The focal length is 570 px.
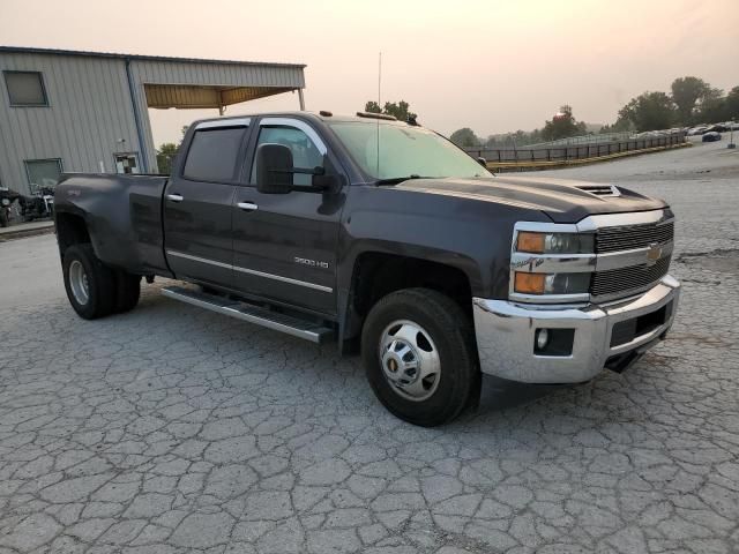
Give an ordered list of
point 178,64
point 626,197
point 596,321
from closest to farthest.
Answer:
point 596,321 < point 626,197 < point 178,64

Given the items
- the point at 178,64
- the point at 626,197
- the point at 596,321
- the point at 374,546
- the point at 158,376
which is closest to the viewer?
the point at 374,546

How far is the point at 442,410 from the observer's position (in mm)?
3186

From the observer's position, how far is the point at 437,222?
3.10 m

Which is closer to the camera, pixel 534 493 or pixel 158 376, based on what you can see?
pixel 534 493

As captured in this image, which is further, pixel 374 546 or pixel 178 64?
pixel 178 64

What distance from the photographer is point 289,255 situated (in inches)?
153

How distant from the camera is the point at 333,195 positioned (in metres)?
3.63

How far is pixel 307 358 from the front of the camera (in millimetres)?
4621

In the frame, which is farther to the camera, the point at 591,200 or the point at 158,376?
the point at 158,376

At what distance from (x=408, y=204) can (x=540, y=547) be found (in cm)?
184

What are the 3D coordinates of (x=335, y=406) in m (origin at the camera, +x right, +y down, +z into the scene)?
(-0.22, 0.85, 3.73)

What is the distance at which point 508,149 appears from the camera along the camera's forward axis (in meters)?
42.0

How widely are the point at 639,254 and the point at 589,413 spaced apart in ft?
3.39

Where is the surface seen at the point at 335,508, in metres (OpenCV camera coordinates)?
(-0.16, 1.08, 2.66)

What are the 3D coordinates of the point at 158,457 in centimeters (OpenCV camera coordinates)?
(-117, 101, 317)

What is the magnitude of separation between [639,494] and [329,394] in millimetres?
2002

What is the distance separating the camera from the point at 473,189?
10.9ft

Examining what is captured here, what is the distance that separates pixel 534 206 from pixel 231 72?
2377cm

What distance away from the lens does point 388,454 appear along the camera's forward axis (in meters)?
3.12

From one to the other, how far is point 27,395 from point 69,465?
4.23ft

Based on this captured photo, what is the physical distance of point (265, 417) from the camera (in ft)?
11.9

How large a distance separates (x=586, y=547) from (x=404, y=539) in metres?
0.74
